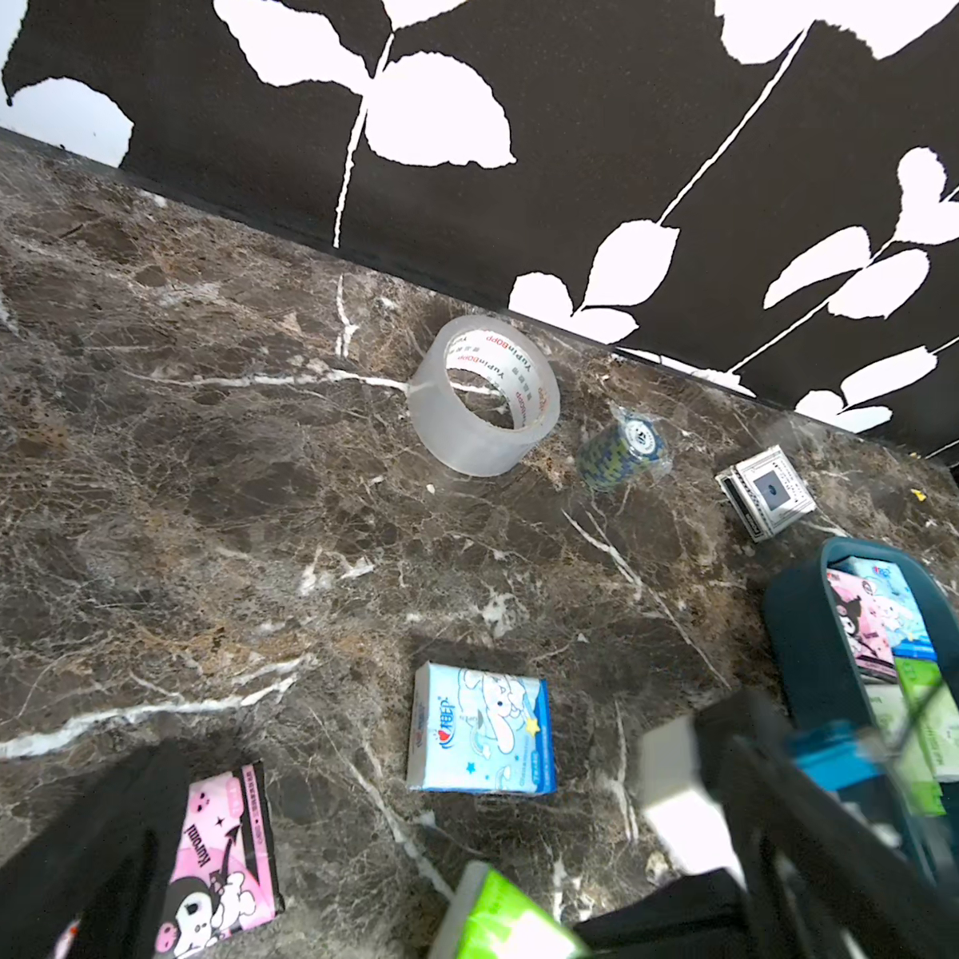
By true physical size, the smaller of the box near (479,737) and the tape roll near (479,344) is the box.
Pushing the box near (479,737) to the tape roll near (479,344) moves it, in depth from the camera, farther
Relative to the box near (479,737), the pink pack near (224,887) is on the left in the image.
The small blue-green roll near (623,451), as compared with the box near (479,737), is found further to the right in the image.
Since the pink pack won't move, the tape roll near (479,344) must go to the left in the image to meet it.
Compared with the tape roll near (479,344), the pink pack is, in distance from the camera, closer.
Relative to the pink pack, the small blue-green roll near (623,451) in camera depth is farther.
